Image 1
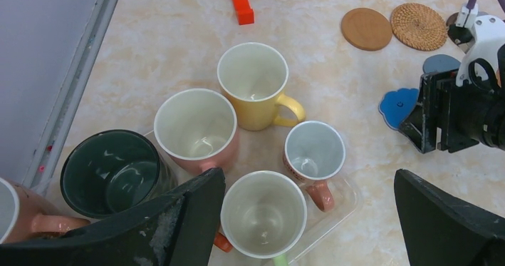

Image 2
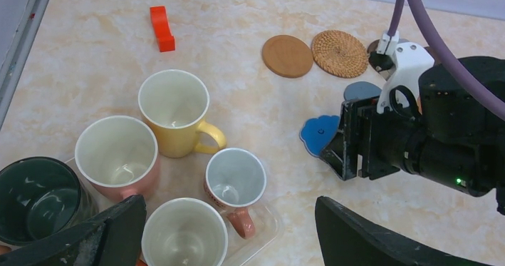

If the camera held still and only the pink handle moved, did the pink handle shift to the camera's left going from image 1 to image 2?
yes

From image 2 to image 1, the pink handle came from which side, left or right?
left

